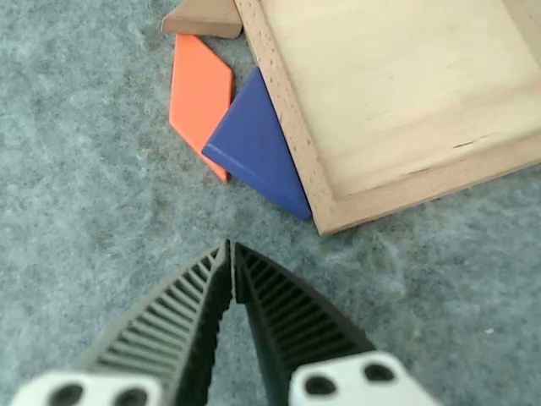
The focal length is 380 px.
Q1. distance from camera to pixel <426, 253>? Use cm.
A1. 13.4 centimeters.

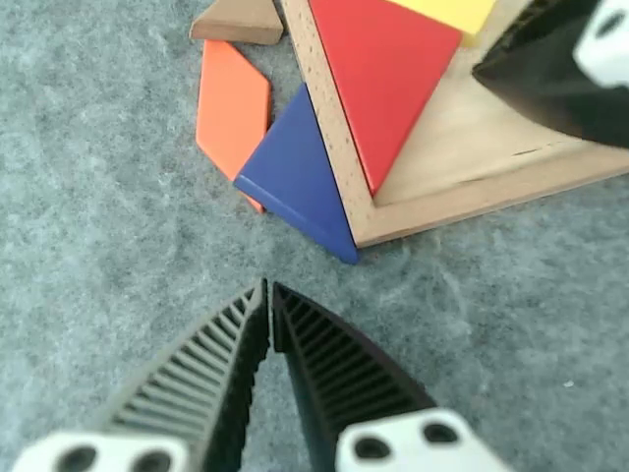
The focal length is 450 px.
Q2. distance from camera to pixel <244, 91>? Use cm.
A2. 15.0 centimeters.

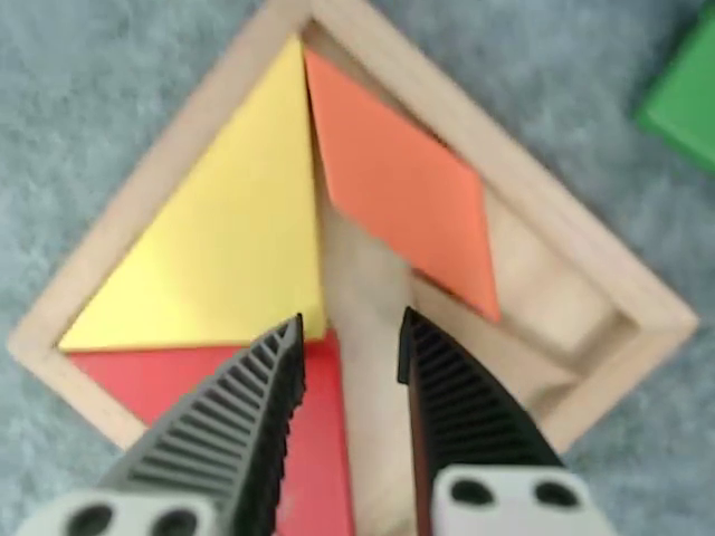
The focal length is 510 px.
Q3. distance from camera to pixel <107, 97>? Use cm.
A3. 11.9 centimeters.

